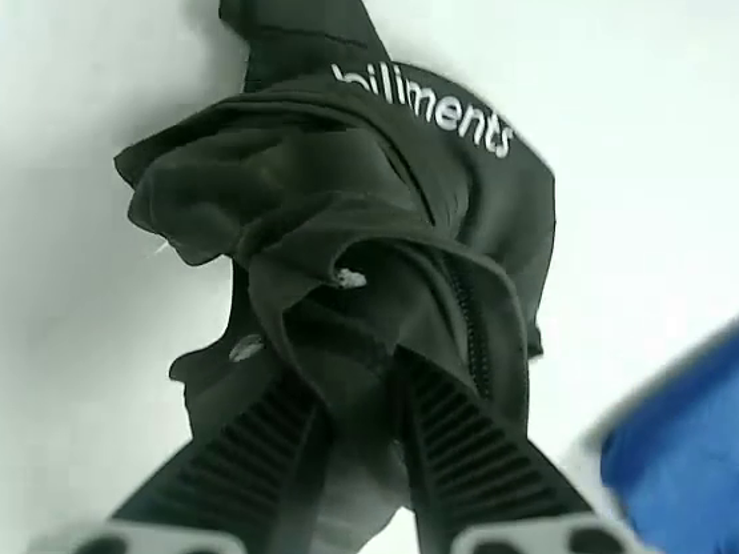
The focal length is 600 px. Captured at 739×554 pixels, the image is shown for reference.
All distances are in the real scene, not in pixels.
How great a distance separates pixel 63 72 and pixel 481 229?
0.204 m

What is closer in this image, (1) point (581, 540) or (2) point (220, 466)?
(1) point (581, 540)

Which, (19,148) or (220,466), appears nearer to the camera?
(220,466)

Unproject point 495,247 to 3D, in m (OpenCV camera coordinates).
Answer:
(0.060, -0.014, 0.280)

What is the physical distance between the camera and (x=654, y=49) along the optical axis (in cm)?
32.8

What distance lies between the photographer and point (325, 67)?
269 millimetres

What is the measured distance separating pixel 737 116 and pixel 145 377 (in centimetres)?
34.6

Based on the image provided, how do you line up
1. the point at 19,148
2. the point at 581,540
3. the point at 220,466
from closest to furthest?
the point at 581,540 → the point at 220,466 → the point at 19,148

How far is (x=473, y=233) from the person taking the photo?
0.889ft

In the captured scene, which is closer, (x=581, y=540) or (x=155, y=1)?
(x=581, y=540)

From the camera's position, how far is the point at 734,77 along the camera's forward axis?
33.4cm

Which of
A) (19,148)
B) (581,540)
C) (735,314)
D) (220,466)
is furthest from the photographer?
(735,314)

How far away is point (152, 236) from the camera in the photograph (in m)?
0.287

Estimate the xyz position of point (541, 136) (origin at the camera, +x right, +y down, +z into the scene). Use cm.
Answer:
(9.2, -7.5, 31.7)

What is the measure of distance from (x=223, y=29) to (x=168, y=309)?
5.36 inches

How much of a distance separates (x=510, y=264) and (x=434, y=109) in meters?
0.080

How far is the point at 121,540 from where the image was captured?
2.96 inches

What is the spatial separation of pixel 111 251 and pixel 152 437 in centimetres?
8.8

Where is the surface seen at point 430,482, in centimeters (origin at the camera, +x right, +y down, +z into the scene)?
(0.9, 3.1, 9.1)

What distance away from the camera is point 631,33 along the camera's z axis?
0.326 metres

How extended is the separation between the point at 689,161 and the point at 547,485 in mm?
303

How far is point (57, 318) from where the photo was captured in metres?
0.280

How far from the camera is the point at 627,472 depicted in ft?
0.968
